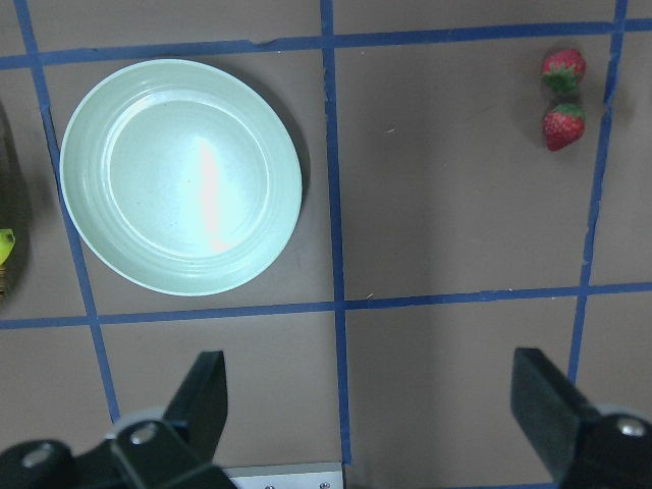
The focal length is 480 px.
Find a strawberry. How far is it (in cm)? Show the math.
Location: (564, 121)
Opposite edges: (554, 108), (572, 142)
Span in pixels = √((572 - 554)² + (142 - 108)²) = 38 px
Real span ≈ 3.2 cm
Depth = focal length × real span / span in pixels = 480 × 3.2 / 38 = 40.4 cm
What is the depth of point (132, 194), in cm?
41.2
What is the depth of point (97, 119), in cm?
38.2
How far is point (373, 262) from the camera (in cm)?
44.8
